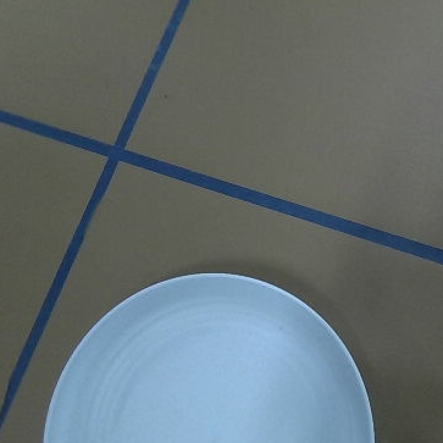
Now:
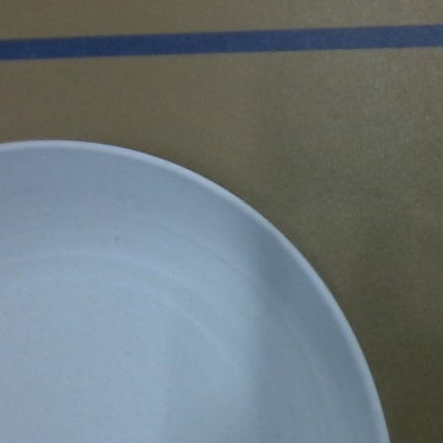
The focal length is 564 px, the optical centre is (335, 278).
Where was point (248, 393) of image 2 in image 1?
[325, 427]
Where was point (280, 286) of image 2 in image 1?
[354, 386]
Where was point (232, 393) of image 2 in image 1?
[317, 424]
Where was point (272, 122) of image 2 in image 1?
[377, 290]
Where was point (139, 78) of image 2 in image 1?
[317, 241]
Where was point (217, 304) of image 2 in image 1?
[323, 380]
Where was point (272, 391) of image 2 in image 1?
[336, 430]
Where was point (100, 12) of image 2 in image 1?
[306, 194]
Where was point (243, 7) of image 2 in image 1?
[382, 217]
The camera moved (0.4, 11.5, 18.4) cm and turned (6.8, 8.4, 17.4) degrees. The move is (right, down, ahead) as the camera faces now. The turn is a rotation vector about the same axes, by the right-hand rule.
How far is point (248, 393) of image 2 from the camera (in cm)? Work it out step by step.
In image 1: (325, 427)
Lens distortion: small
Without the rotation = (325, 427) rotated by (-6.8, -8.4, -17.4) degrees = (299, 511)
Shift in y = 511 - 393 = 118 px
Pixels from centre = 511 - 278 = 233 px
Depth = (focal length * move down - pixels from centre * move ahead) / shift = (564 * 11.5 - 233 * 18.4) / 118 = (6486 - 4287.2) / 118 = 2198.8 / 118 = 18.6 cm
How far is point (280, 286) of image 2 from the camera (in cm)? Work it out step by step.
In image 1: (354, 386)
Lens distortion: small
Without the rotation = (354, 386) rotated by (-6.8, -8.4, -17.4) degrees = (314, 458)
Shift in y = 458 - 286 = 172 px
Pixels from centre = 458 - 278 = 180 px
Depth = (focal length * move down - pixels from centre * move ahead) / shift = (564 * 11.5 - 180 * 18.4) / 172 = (6486 - 3312) / 172 = 3174 / 172 = 18.5 cm
